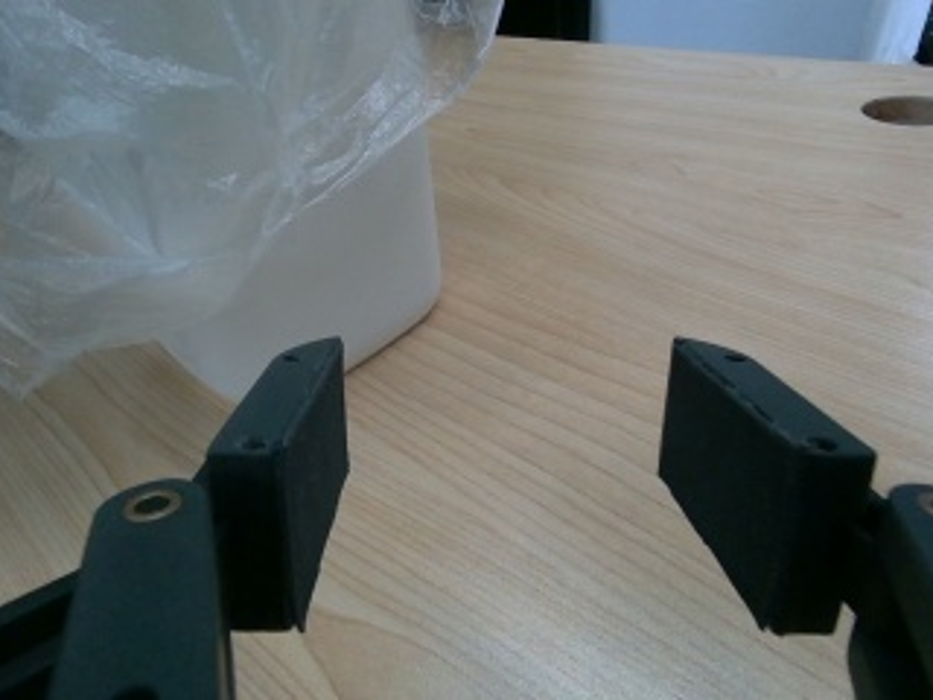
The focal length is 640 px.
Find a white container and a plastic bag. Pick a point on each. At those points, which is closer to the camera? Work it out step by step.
White container: pixel (342, 281), depth ≈ 21.4 cm
Plastic bag: pixel (161, 182), depth ≈ 16.3 cm
Comparison: 16.3 < 21.4
Closer: plastic bag
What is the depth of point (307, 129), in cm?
17.6
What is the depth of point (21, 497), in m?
0.21
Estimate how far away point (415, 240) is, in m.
0.23
